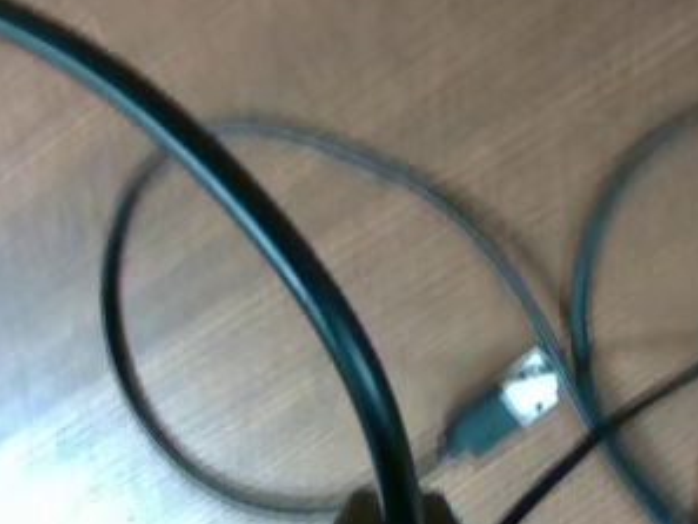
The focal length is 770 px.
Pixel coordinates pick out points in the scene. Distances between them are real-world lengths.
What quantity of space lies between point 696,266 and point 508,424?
0.211 feet

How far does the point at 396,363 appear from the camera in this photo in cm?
21.1

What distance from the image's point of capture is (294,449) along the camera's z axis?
21.7 centimetres

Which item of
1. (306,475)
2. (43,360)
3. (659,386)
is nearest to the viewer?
(659,386)

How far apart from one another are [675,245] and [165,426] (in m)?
0.152

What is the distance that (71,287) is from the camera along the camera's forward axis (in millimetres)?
235

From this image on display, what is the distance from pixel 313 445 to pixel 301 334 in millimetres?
31

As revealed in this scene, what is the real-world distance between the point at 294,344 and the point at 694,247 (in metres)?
0.111

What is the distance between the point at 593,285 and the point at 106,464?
0.491 ft

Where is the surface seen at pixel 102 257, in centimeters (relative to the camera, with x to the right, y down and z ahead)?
(-7.3, -0.1, 23.3)

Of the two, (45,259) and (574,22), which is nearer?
(574,22)

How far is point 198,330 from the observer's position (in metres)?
0.225

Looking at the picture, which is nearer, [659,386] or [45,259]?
[659,386]

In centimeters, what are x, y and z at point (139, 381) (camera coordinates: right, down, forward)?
(-6.1, 3.5, 22.9)

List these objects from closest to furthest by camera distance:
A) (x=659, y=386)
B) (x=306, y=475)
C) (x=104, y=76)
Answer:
(x=104, y=76) < (x=659, y=386) < (x=306, y=475)

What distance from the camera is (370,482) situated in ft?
0.694

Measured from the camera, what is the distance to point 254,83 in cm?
22.3

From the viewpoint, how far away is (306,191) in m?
0.218

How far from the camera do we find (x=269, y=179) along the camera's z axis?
0.727ft

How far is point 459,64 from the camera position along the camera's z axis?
209 millimetres

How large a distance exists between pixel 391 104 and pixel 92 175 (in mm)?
93

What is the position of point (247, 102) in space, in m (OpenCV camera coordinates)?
(-0.029, -0.046, 0.223)

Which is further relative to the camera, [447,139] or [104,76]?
[447,139]
